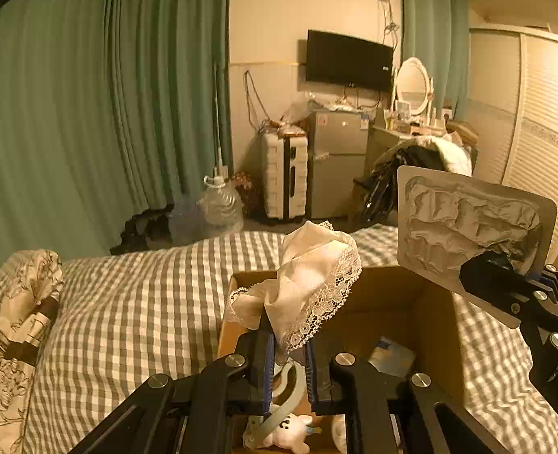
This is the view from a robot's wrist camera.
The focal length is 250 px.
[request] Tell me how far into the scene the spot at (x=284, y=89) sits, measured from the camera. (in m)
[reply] The spot at (x=284, y=89) sits about 1.67 m away.
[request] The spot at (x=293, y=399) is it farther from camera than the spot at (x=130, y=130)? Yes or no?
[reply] No
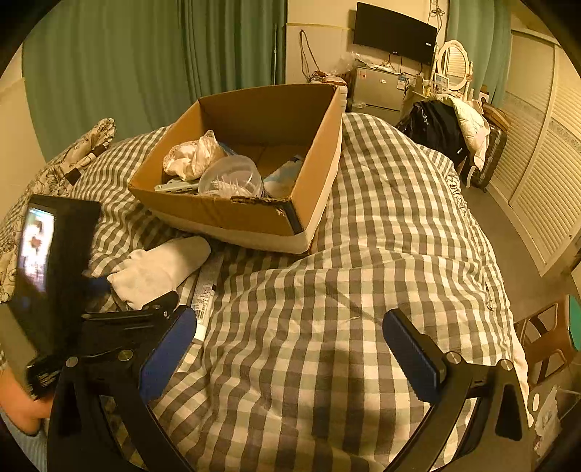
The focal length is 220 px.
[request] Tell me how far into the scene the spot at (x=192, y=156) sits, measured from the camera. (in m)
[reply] The spot at (x=192, y=156) sits about 0.26 m away.
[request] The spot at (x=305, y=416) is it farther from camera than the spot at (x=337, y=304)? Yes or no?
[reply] No
